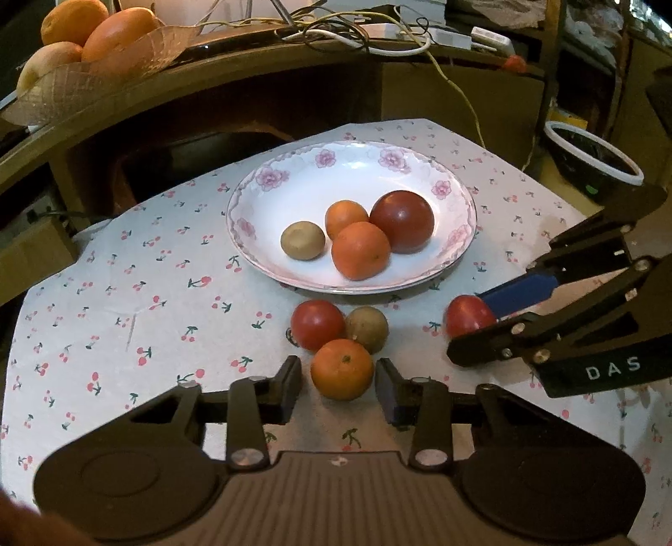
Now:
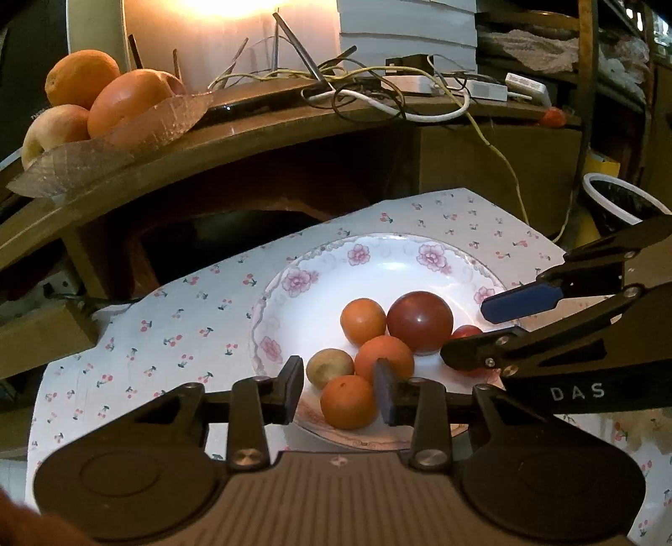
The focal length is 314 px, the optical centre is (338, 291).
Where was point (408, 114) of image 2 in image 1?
[371, 48]
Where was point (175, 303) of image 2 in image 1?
[154, 213]
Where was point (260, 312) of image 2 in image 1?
[236, 199]
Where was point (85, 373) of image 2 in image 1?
[65, 286]
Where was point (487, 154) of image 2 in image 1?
[447, 90]
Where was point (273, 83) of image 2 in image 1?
[247, 28]
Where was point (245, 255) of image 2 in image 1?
[219, 170]
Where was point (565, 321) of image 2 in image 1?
on the gripper
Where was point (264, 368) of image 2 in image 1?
[242, 241]
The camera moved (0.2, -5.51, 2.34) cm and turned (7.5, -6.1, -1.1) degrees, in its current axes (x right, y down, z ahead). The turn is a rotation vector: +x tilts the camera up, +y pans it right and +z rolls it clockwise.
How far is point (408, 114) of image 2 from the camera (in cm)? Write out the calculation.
In image 1: (371, 48)
Lens distortion: too large to triangulate
Estimated depth: about 28.2 cm
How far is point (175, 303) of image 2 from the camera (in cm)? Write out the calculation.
In image 1: (154, 213)
Lens distortion: too large to triangulate
Estimated depth: about 26.8 cm
